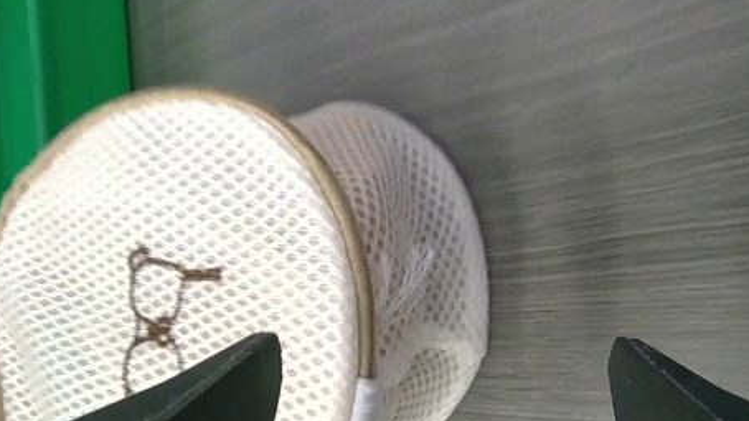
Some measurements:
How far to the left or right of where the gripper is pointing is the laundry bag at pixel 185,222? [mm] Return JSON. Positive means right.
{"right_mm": -85}
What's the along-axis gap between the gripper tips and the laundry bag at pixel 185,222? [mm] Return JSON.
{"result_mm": 65}
